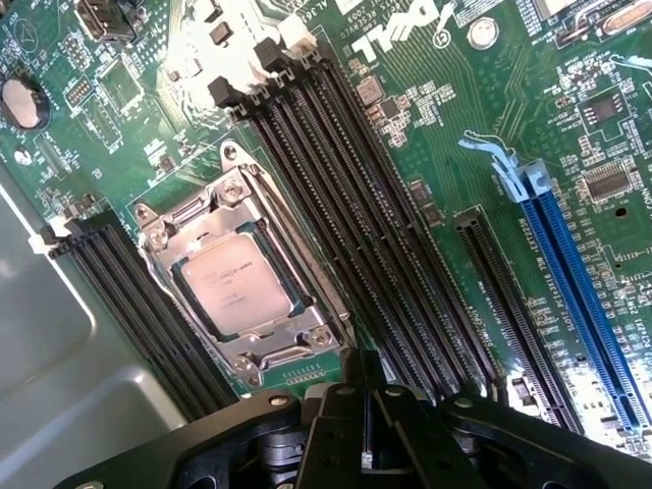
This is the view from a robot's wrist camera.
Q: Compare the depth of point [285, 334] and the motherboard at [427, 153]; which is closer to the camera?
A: The motherboard at [427, 153] is in front.
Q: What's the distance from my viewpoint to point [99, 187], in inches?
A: Somewhere near 7 in.
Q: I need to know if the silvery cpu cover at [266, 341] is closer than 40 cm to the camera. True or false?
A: true
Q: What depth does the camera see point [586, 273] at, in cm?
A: I'd estimate 12 cm.
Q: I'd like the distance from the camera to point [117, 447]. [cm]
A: Roughly 20 cm.
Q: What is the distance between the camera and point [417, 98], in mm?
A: Depth: 124 mm.
